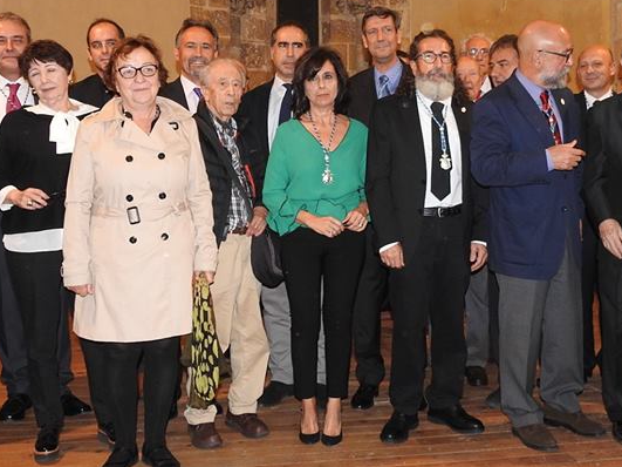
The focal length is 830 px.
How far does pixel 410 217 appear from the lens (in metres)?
3.30

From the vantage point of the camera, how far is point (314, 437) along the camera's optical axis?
3.43 metres

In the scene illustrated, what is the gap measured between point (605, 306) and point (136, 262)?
6.20 ft

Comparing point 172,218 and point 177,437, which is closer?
point 172,218

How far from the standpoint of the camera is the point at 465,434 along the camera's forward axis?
3.48m

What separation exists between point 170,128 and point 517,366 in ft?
5.42

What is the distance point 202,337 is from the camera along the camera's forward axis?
3194mm

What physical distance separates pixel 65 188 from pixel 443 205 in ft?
4.96

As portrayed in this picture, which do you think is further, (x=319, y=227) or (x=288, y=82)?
(x=288, y=82)

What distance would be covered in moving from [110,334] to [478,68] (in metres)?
2.55

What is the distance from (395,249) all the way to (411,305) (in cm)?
27

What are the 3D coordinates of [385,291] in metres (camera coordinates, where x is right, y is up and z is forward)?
(0.36, -0.28, 3.98)

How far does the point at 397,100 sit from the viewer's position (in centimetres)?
335

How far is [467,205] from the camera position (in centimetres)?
341

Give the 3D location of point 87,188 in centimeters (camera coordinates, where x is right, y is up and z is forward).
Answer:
(-78, 16, 292)

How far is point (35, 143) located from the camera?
128 inches

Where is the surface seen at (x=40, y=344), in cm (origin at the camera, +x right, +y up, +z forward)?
(-106, -43, 335)

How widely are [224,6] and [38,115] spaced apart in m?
5.58

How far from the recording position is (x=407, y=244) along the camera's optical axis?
130 inches

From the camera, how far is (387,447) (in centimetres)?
336
